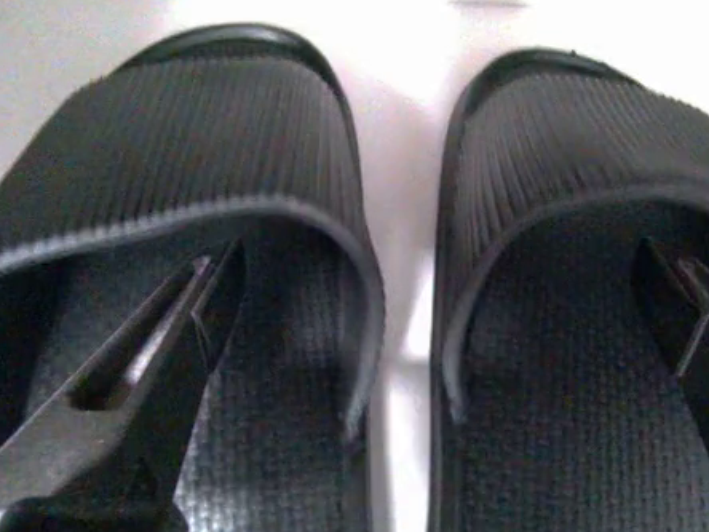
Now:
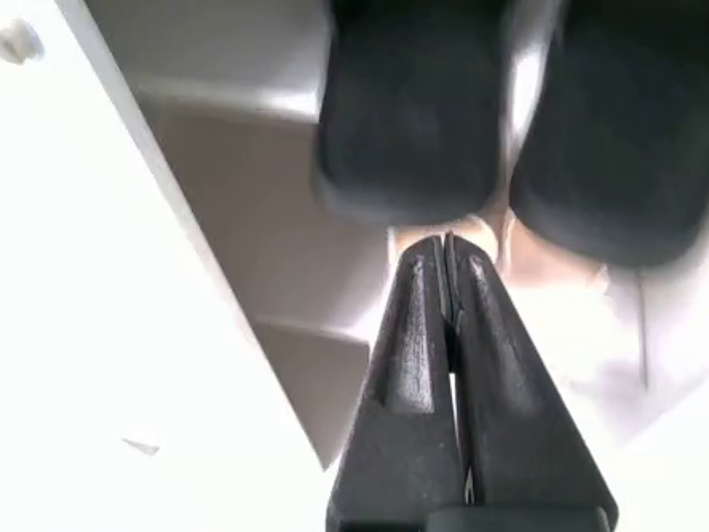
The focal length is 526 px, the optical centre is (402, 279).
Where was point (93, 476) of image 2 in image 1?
out of view
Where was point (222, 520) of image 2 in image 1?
out of view
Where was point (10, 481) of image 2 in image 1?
out of view
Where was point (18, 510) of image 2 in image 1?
out of view
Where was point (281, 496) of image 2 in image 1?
out of view
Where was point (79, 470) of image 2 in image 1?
out of view
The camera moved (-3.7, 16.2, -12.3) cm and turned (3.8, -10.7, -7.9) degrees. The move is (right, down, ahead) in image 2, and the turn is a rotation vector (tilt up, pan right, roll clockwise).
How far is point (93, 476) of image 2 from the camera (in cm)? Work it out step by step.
Same point in image 1: out of view, so can't triangulate
Depth ≈ 76.9 cm
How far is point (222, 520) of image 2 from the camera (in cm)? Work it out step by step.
Same point in image 1: out of view, so can't triangulate
Depth ≈ 73.5 cm
